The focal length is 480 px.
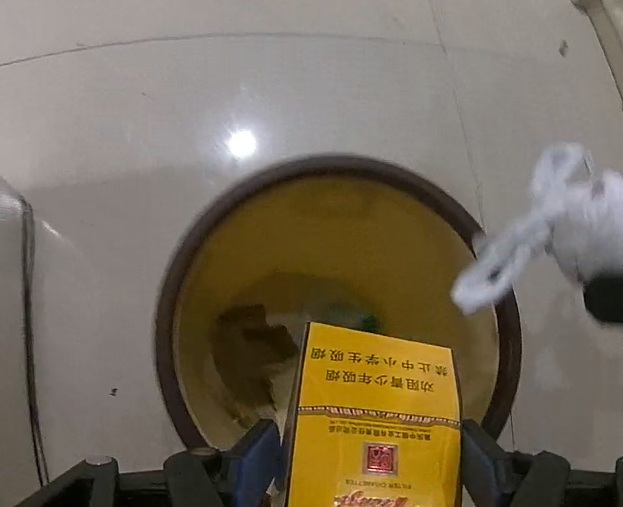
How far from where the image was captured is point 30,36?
576 millimetres

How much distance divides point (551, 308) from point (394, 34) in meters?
0.486

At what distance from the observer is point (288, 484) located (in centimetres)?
12.0

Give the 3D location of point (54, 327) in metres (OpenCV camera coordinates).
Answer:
(-0.303, 0.076, 0.500)

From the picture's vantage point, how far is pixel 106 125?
56.9 centimetres

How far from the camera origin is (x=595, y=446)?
23.64 inches

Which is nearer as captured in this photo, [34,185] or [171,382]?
[171,382]

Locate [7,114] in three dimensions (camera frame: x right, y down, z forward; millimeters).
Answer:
(-420, -204, 545)

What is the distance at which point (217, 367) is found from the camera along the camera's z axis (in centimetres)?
51.0

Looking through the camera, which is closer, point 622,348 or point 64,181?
point 64,181

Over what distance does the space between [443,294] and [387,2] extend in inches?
21.68

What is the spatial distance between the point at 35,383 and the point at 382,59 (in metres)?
0.640

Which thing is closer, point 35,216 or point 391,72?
point 35,216

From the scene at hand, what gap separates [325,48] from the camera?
0.660 metres

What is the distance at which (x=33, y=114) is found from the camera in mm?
552

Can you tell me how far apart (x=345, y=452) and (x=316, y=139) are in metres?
0.535

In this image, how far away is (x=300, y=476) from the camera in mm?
122
